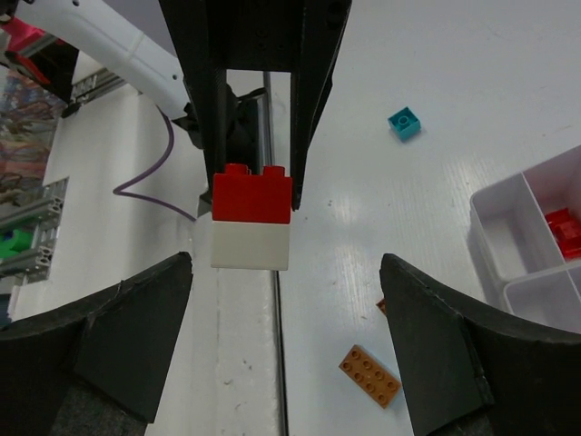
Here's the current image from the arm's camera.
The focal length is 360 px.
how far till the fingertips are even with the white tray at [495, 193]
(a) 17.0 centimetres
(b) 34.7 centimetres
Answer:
a
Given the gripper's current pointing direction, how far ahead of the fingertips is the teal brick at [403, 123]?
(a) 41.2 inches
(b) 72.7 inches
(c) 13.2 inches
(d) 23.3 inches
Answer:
c
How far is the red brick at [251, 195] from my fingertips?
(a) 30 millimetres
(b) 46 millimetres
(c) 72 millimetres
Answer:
a
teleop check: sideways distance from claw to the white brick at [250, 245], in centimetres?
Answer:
left: 1.4 centimetres
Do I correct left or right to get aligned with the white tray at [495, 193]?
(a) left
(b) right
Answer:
b
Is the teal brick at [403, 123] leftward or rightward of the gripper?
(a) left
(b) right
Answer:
b
